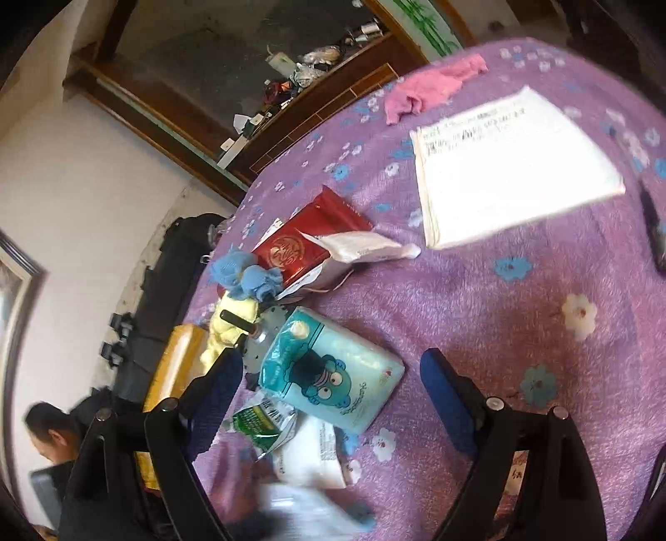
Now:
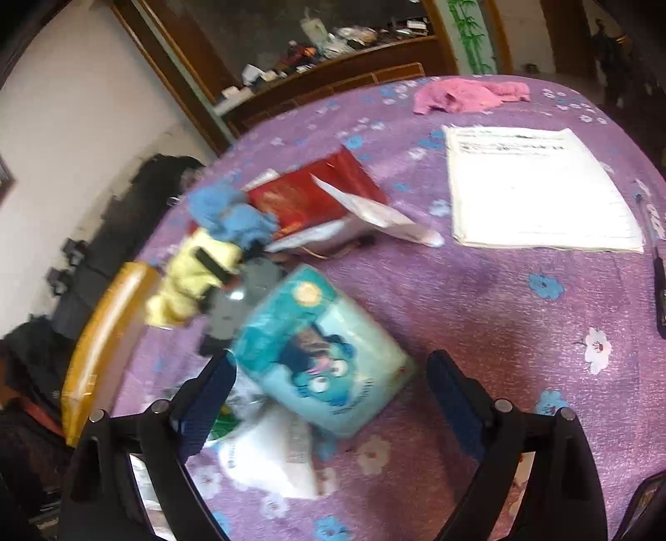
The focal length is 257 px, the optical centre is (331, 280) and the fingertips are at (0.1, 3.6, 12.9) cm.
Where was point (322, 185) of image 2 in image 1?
[304, 236]
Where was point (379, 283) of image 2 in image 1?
[370, 302]
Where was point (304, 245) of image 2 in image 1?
[304, 288]
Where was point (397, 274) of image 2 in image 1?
[386, 290]
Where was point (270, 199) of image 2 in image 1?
[274, 253]
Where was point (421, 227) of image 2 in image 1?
[395, 246]
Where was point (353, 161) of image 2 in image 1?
[335, 197]
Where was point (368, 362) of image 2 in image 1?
[357, 370]
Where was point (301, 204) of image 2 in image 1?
[300, 251]
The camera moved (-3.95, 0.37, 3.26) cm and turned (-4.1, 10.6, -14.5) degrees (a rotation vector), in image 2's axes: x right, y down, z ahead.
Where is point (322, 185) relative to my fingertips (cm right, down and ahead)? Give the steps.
Same point in image 1: (304, 236)
Lens distortion: small
With the camera's turn undone = (304, 236) rotated by (4.1, -10.6, 14.5) degrees = (269, 203)
Disparity in x = 269 - 322 = -53 px
Pixels from centre = 269 - 331 = -62 px
Depth = (focal length * move right - pixels from centre * move ahead) / disparity = (257 * (-3.95) - (-62) * 3.26) / (-53) = (-1015.15 - (-202.12)) / (-53) = -813.03 / (-53) = 15.3 cm
Right of the camera: about -0.6 cm
Down from the camera: about -5.9 cm
From the fingertips = (right, down, depth) - fingertips = (-0.6, -5.9, 15.3) - (0.1, 3.6, 12.9) = (-0.7, -9.5, 2.4) cm
Would the fingertips close on that exact spot? no
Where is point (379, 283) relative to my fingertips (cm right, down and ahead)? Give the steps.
Same point in image 1: (370, 302)
Lens distortion: small
With the camera's turn undone = (370, 302) rotated by (4.1, -10.6, 14.5) degrees = (318, 287)
Disparity in x = 318 - 379 = -61 px
Pixels from centre = 318 - 331 = -13 px
Depth = (focal length * move right - pixels from centre * move ahead) / disparity = (257 * (-3.95) - (-13) * 3.26) / (-61) = (-1015.15 - (-42.38)) / (-61) = -972.77 / (-61) = 15.9 cm
Right of the camera = (x - centre x) * depth / focal length = (379 - 331) * 15.9 / 257 = 3.0 cm
Down from the camera = (y - centre y) * depth / focal length = (283 - 280) * 15.9 / 257 = 0.2 cm
From the fingertips = (right, down, depth) - fingertips = (3.0, 0.2, 15.9) - (0.1, 3.6, 12.9) = (2.9, -3.4, 3.0) cm
Would the fingertips close on that exact spot? no
